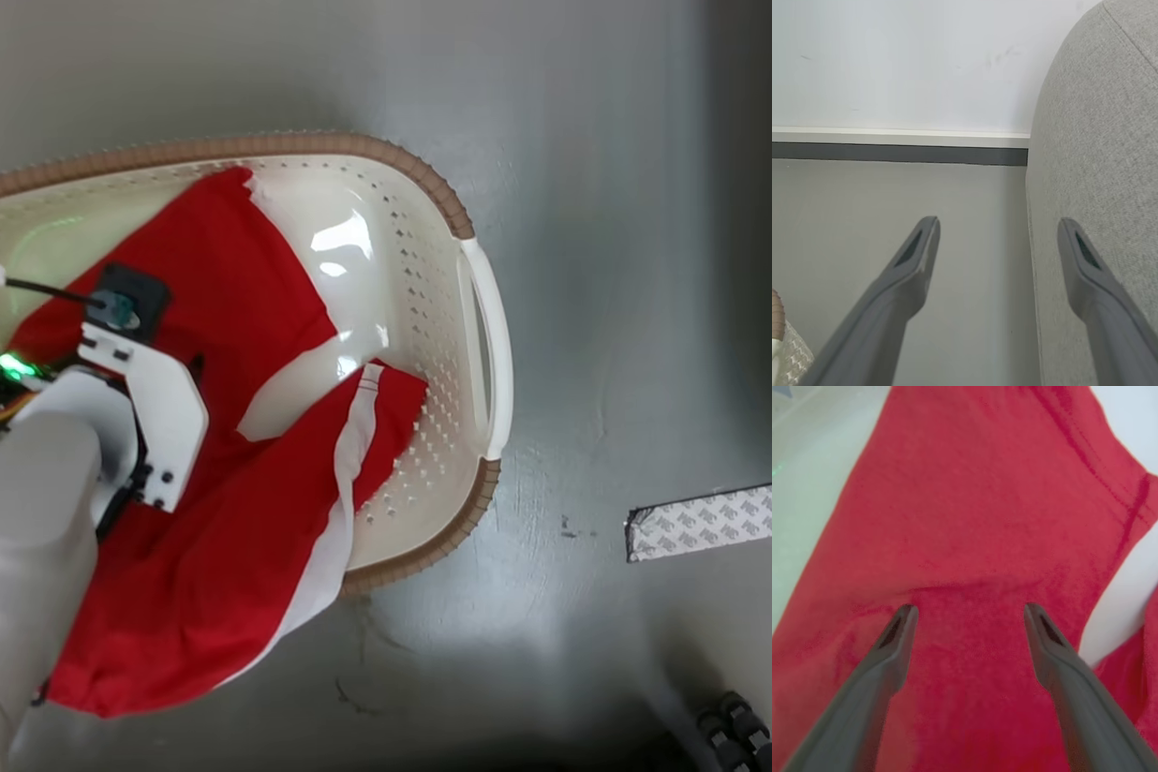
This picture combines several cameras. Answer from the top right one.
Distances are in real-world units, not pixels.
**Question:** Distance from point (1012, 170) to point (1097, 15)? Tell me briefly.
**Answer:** Estimated: 35.4 cm.

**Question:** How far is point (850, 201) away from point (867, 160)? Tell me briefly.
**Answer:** Around 10.1 cm.

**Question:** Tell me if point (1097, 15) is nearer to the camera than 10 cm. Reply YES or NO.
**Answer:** NO

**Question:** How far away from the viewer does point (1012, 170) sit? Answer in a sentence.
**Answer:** Its depth is about 56.7 cm.

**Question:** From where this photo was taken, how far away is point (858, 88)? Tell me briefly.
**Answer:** Estimated at 50.3 cm.

